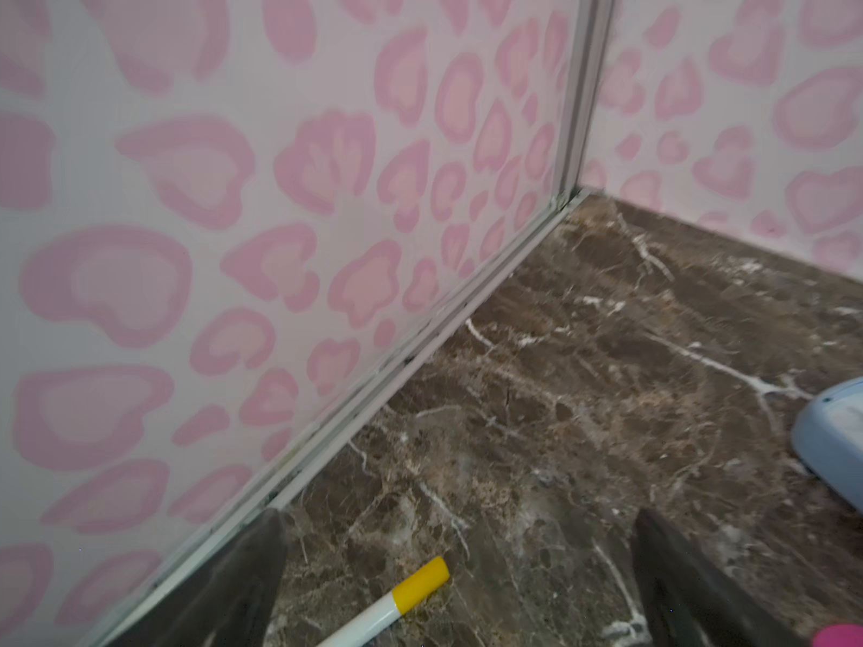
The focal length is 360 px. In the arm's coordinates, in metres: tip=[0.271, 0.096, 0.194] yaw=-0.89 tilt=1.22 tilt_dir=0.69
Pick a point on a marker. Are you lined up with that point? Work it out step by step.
Marker: pixel (430, 578)
Going straight down, the gripper lands at: (460, 623)
Offset right in the image ~ -0.019 m
Offset up in the image ~ 0.022 m
Image right, in the arm's axes = (cos(yaw), sin(yaw)) = (cos(-0.89), sin(-0.89)) = (0.629, -0.777)
Image up, in the arm's axes = (-sin(yaw), cos(yaw)) = (0.777, 0.629)
Move = offset right * image right + offset up * image up = -0.019 * (0.629, -0.777) + 0.022 * (0.777, 0.629) = (0.005, 0.029) m
Target = tip + move = (0.271, 0.096) + (0.005, 0.029) = (0.276, 0.125) m
Length of the move = sqrt(0.005**2 + 0.029**2) = 0.029 m
Lined up (within 0.02 m)? 0.029 >= 0.02, so no
